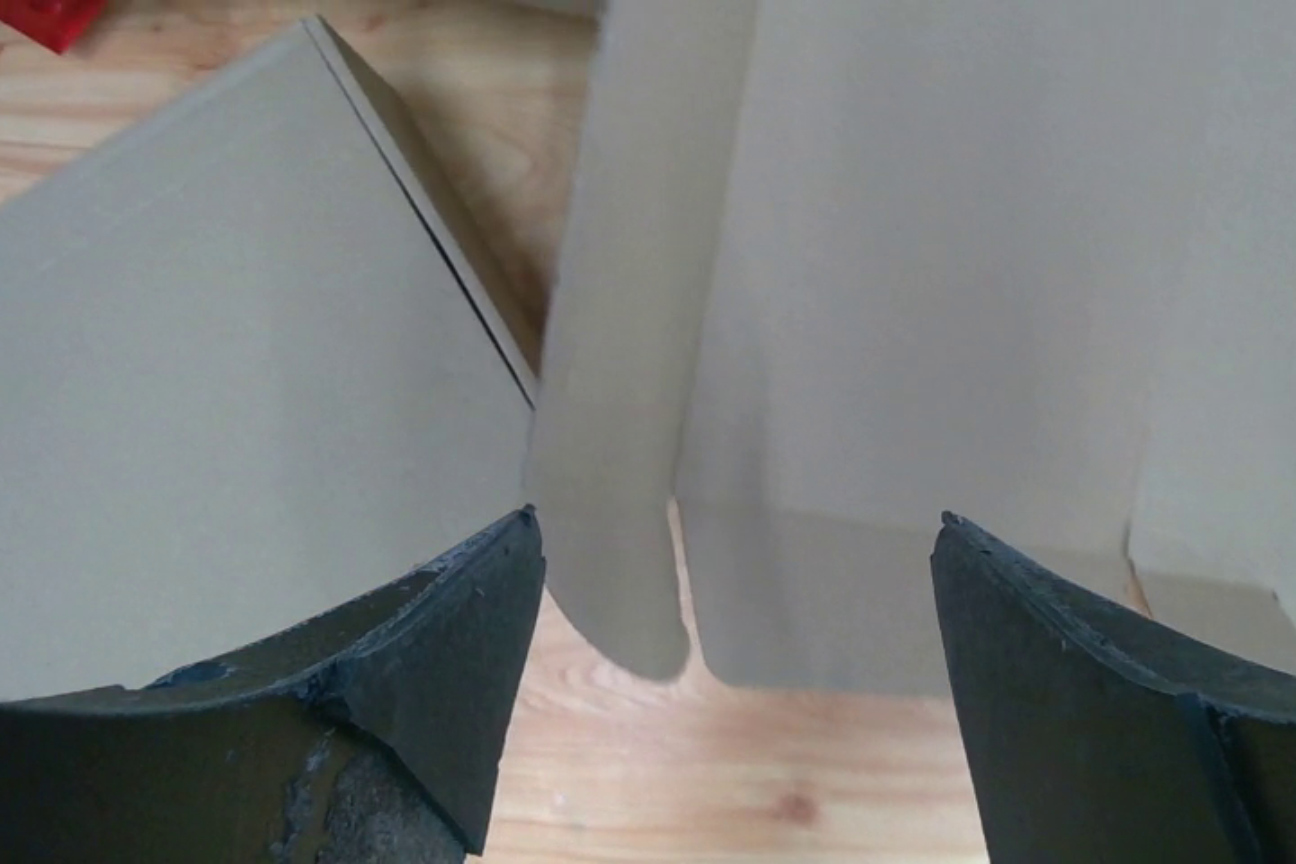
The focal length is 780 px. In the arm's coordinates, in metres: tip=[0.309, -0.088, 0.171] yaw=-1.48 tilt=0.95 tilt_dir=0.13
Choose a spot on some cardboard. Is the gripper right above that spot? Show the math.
Cardboard: at (251, 386)
Going straight down, the gripper lands at: (755, 508)
Error right in the picture ≈ -0.165 m
Error up in the picture ≈ 0.038 m
Picture right, in the arm's axes = (cos(yaw), sin(yaw)) = (cos(-1.48), sin(-1.48)) = (0.091, -0.996)
Picture up, in the arm's axes = (-sin(yaw), cos(yaw)) = (0.996, 0.091)
Move = error right · picture right + error up · picture up = -0.165 · (0.091, -0.996) + 0.038 · (0.996, 0.091) = (0.023, 0.168) m
Goal = tip + move = (0.309, -0.088) + (0.023, 0.168) = (0.332, 0.080) m
Length of the move = √(0.023² + 0.168²) = 0.170 m
Lined up (within 0.02 m)? 0.170 ≥ 0.02, so no
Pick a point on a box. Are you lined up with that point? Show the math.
Box: at (1030, 269)
Going straight down, the gripper lands at: (755, 508)
Error right in the picture ≈ 0.108 m
Error up in the picture ≈ 0.096 m
Picture right, in the arm's axes = (cos(yaw), sin(yaw)) = (cos(-1.48), sin(-1.48)) = (0.091, -0.996)
Picture up, in the arm's axes = (-sin(yaw), cos(yaw)) = (0.996, 0.091)
Move = error right · picture right + error up · picture up = 0.108 · (0.091, -0.996) + 0.096 · (0.996, 0.091) = (0.105, -0.099) m
Goal = tip + move = (0.309, -0.088) + (0.105, -0.099) = (0.414, -0.187) m
Length of the move = √(0.105² + (-0.099)²) = 0.144 m
Lined up (within 0.02 m)? 0.144 ≥ 0.02, so no
